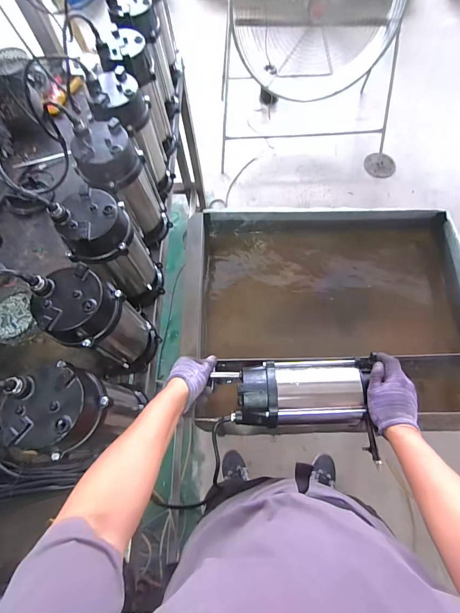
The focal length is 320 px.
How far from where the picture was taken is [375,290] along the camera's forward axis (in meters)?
0.901

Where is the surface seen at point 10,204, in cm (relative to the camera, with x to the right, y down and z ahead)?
(-62.6, -29.3, 97.3)

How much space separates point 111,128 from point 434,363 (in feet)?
2.884

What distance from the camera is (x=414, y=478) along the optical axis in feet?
1.494

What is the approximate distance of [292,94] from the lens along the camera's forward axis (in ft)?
6.229

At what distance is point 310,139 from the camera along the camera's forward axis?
2.193 meters

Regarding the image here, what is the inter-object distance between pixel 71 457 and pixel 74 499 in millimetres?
313

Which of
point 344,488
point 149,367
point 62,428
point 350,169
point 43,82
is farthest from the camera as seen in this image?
point 350,169

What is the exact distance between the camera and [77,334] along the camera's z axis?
1.743ft

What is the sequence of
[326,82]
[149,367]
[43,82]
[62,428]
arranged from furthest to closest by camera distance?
[326,82] > [43,82] > [149,367] > [62,428]

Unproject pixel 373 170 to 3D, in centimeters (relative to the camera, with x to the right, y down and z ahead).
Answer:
(93.7, -87.9, 201.2)

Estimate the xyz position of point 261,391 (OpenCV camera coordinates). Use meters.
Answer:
(0.062, 0.160, 0.599)

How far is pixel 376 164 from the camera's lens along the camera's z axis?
6.626 feet

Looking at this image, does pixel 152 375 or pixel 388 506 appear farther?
pixel 388 506

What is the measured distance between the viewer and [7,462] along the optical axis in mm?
708

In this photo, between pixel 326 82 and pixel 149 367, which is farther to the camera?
pixel 326 82

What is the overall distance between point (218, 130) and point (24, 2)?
1.175 m

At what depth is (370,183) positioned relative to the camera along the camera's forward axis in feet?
6.522

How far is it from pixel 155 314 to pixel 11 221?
52.9cm

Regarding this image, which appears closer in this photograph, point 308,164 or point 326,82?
point 326,82

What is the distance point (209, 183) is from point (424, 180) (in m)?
1.391

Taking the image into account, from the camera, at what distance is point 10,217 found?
0.973 m

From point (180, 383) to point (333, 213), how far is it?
0.693m
